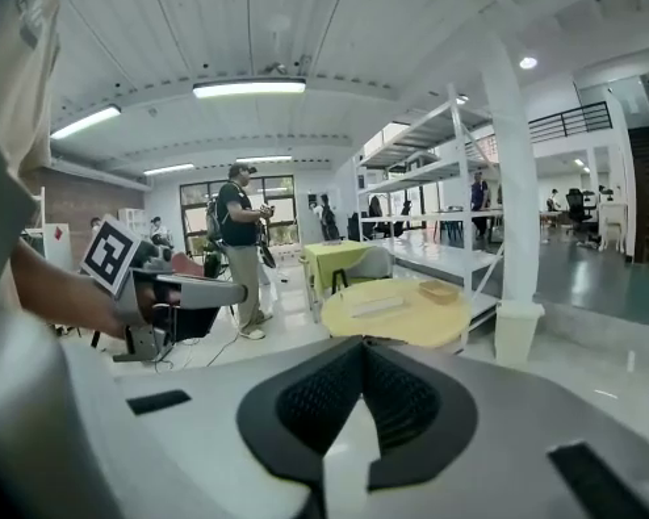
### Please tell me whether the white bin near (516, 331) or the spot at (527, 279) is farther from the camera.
spot at (527, 279)

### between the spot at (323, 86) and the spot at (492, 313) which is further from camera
spot at (323, 86)

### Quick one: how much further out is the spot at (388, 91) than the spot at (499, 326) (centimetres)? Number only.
109

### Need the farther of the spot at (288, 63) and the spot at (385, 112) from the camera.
spot at (385, 112)

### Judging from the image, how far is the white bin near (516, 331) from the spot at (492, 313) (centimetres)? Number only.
52

